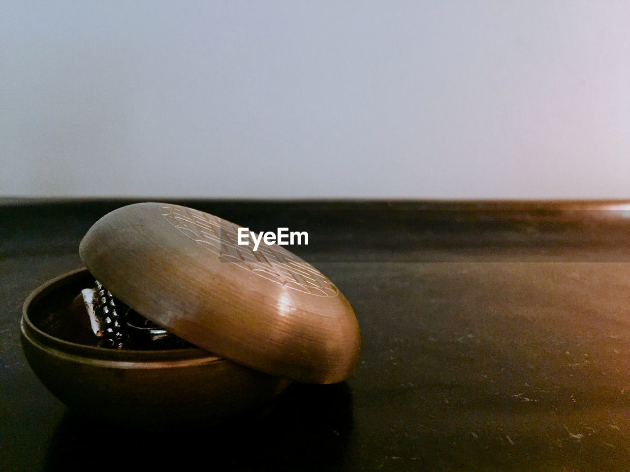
Q: What's the distance from my viewpoint to the trinket box at x=182, y=321?
a. 20.2 cm b. 12.9 cm
A: a
Q: What's the distance from my viewpoint to the brass lid at x=225, y=291?
a. 20.6 cm b. 11.4 cm c. 6.3 cm
A: a
Q: What's the distance from my viewpoint to the metal bowl at x=131, y=370?
a. 19.9 cm b. 78.1 cm c. 10.0 cm d. 39.4 cm
A: a
